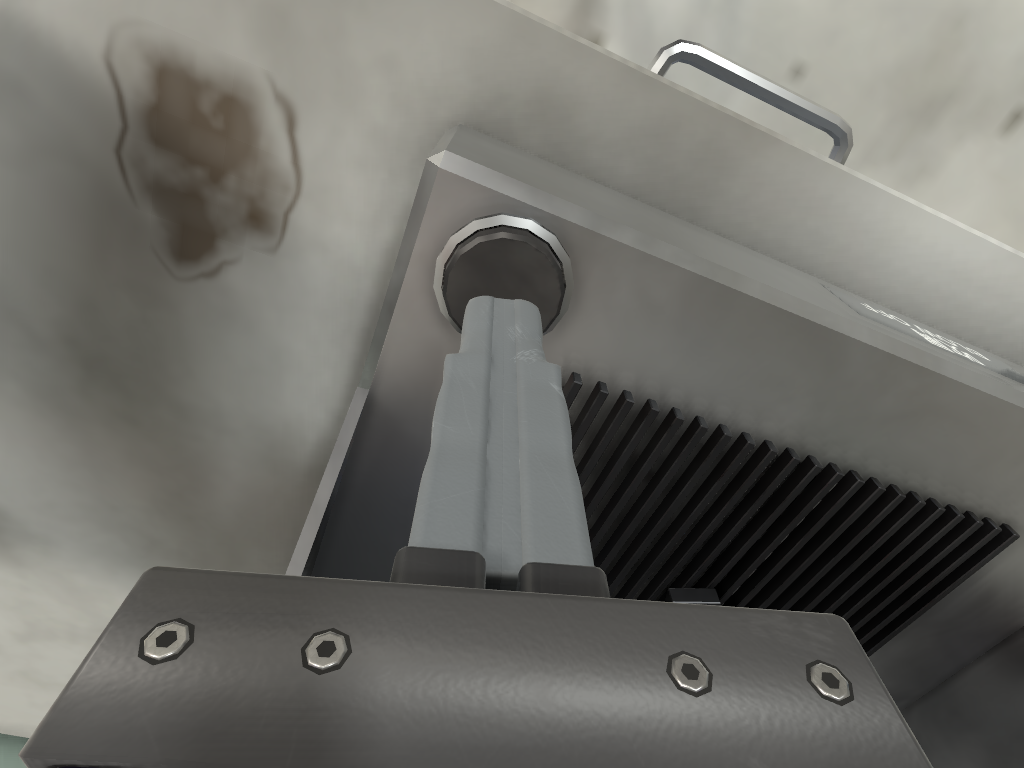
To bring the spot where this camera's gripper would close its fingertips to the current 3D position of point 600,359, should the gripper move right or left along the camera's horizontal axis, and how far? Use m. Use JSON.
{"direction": "right", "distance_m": 0.039}

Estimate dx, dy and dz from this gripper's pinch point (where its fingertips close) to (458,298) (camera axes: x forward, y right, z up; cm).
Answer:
(2.9, -1.6, 1.2)

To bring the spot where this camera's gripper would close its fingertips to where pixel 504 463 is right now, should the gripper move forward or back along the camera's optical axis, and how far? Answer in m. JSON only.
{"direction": "back", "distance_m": 0.069}

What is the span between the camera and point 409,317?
0.212 m

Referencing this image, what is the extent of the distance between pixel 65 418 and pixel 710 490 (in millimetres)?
372

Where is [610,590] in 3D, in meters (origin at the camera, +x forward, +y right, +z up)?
(0.286, 0.051, -0.108)

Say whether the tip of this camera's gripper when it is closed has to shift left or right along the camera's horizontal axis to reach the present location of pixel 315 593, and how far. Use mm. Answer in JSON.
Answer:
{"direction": "left", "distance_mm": 18}

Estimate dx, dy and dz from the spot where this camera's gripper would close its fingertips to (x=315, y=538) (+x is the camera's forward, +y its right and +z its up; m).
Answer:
(0.030, -0.067, -0.074)

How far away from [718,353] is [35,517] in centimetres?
45.1

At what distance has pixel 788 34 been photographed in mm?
951

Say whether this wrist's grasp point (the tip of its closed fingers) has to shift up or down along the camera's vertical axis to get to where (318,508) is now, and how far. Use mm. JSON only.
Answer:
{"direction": "down", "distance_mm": 63}

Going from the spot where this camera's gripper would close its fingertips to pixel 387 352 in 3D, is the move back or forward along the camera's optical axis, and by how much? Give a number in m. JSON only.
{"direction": "forward", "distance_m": 0.053}

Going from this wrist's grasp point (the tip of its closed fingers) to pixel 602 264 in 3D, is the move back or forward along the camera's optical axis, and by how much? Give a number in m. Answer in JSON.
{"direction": "forward", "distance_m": 0.034}

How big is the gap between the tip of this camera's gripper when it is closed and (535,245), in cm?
3.7

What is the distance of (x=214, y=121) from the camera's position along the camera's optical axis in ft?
0.812

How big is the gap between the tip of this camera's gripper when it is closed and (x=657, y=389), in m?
0.093

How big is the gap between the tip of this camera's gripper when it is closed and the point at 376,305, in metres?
0.148

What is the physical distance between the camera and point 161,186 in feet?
0.863

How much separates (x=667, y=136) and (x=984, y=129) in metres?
1.186

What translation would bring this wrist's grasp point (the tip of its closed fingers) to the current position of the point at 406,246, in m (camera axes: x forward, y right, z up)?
(0.033, -0.035, 0.032)
